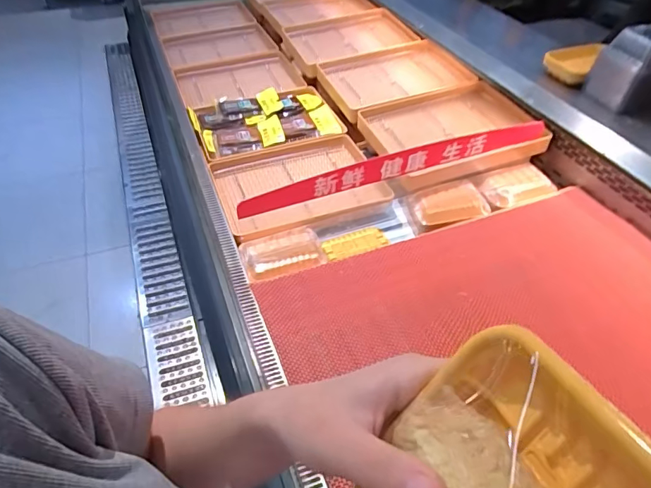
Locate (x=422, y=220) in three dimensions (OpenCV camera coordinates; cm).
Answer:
(22.3, -5.5, 108.5)

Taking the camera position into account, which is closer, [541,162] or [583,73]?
[583,73]

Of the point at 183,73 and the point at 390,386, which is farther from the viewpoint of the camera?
the point at 183,73

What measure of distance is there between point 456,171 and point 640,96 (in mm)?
366

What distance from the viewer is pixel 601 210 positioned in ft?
3.499

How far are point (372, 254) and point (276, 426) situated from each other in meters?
0.772

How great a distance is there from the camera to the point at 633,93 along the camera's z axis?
919 millimetres

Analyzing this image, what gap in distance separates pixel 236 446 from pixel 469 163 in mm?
968

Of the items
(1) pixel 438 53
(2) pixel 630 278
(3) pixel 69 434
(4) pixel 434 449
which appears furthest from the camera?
(1) pixel 438 53

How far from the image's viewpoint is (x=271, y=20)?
1.809 meters

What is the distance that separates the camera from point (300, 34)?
1621mm

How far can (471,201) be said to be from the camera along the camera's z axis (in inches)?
42.87

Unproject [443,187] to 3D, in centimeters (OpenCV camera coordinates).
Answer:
(28.1, -13.5, 113.2)

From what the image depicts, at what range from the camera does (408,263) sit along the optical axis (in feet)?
3.263

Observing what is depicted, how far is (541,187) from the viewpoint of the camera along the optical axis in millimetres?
1143

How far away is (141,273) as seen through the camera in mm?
1783

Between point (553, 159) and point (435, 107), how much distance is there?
0.332 m

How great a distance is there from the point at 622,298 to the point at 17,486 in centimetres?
112.1

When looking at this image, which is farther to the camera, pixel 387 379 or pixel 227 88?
pixel 227 88

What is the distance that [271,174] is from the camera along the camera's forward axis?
1.263 metres

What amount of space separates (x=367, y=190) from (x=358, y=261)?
0.264m

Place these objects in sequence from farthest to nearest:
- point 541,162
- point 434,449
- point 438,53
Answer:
point 438,53 > point 541,162 > point 434,449

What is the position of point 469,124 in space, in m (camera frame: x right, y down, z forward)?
(0.391, -0.327, 1.290)
